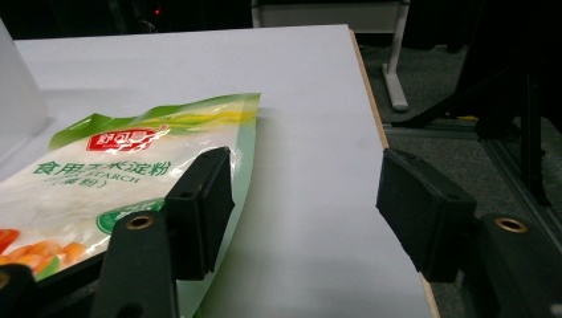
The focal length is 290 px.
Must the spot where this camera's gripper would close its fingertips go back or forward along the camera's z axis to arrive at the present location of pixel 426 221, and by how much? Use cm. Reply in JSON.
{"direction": "back", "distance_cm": 3.8}

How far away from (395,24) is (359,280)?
5.076ft

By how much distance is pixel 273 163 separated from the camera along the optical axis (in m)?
0.190

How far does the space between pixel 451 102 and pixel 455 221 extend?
122.3 cm

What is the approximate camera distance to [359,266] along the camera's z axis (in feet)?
0.439

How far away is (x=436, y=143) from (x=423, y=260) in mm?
1227

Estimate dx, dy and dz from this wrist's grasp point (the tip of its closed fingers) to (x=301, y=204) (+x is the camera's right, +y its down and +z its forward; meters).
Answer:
(0.003, 0.019, 0.051)

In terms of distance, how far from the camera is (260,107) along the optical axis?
0.795ft

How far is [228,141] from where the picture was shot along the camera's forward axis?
163 mm

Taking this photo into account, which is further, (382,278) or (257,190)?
(257,190)

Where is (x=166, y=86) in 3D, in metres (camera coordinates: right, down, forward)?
(-0.112, -0.070, 0.281)

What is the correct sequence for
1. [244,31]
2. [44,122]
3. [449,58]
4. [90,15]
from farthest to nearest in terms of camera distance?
[449,58] → [90,15] → [244,31] → [44,122]

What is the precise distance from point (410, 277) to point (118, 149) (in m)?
0.166

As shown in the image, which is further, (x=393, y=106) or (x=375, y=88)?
(x=375, y=88)

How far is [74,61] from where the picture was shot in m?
0.346

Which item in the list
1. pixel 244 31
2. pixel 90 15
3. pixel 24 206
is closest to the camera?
pixel 24 206

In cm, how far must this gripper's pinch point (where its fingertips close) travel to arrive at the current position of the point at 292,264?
5.0

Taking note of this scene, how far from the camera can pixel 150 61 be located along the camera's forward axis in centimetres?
33.0

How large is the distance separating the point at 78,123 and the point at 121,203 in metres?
0.125

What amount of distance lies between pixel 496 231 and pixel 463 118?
1394 millimetres

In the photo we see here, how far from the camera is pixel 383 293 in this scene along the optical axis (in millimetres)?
124

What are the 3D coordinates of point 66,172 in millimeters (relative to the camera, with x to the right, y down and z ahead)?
(-111, 7, 149)

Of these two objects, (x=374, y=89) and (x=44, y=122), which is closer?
(x=44, y=122)

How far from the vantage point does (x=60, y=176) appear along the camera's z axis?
0.475 ft

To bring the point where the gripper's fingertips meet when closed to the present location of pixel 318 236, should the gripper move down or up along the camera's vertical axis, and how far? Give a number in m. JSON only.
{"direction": "down", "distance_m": 0.033}

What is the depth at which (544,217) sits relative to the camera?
864 mm

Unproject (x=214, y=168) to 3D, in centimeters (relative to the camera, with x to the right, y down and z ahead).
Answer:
(-2.0, 0.3, 8.6)
